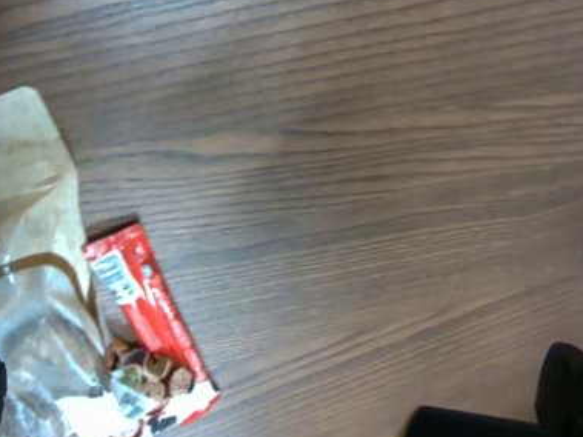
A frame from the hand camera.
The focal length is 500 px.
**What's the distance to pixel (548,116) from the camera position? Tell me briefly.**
I'd estimate 35.1 cm.

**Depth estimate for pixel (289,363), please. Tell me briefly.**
Maybe 36.6 cm.

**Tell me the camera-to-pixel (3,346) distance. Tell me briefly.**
The camera is 24.8 cm from pixel (3,346).

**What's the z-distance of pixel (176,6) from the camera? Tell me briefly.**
Roughly 23.0 cm from the viewpoint.

